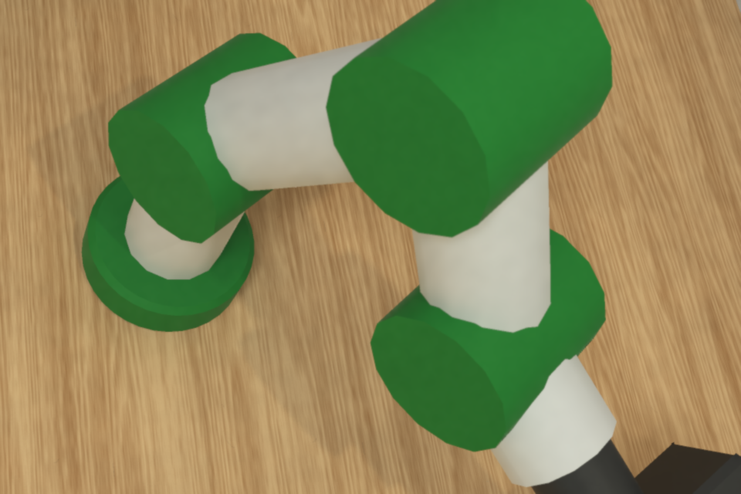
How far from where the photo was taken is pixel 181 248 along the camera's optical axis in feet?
2.08

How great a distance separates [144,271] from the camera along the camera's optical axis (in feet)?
2.19

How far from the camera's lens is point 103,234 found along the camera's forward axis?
66.8 cm

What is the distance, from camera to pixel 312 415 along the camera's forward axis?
0.70 m

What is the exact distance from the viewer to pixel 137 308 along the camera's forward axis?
2.177 feet

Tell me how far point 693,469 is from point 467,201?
0.24 m

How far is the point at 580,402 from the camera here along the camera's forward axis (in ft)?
1.72

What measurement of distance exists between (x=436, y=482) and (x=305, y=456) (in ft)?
0.29

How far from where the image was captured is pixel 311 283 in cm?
74.4

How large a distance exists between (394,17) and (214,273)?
11.62 inches

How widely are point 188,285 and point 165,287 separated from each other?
0.047 feet

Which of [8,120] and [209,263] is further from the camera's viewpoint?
[8,120]

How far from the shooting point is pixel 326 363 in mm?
723

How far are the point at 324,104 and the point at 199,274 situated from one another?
0.24 m

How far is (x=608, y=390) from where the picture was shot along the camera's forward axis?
793 mm

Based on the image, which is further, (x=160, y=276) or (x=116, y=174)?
(x=116, y=174)

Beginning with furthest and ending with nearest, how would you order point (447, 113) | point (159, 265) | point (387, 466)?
point (387, 466) > point (159, 265) > point (447, 113)

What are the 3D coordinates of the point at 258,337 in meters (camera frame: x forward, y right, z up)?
(0.714, -0.072, -0.058)

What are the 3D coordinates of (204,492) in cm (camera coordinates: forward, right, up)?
(65.9, -9.8, -14.5)

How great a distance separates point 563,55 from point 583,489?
0.22m

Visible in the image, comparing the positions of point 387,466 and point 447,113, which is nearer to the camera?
point 447,113

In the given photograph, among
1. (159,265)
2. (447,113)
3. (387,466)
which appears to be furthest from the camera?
(387,466)

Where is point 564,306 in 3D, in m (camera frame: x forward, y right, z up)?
(0.517, 0.090, -0.028)
